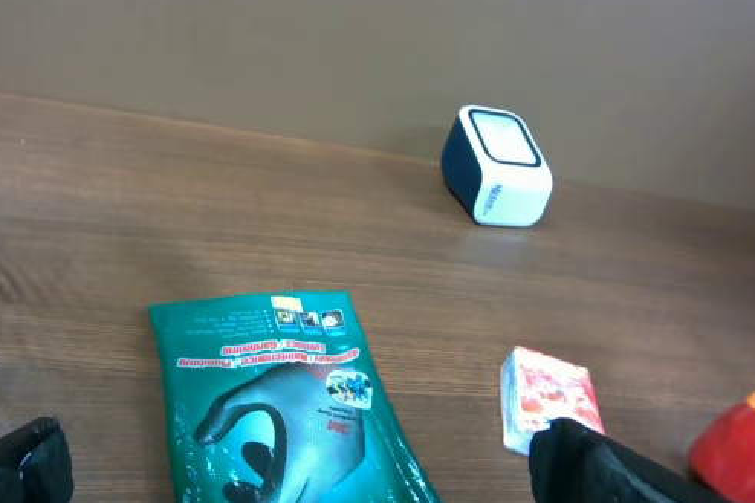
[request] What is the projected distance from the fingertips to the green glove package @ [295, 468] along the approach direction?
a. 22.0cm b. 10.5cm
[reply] b
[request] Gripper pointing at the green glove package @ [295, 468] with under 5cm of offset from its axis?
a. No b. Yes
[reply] a
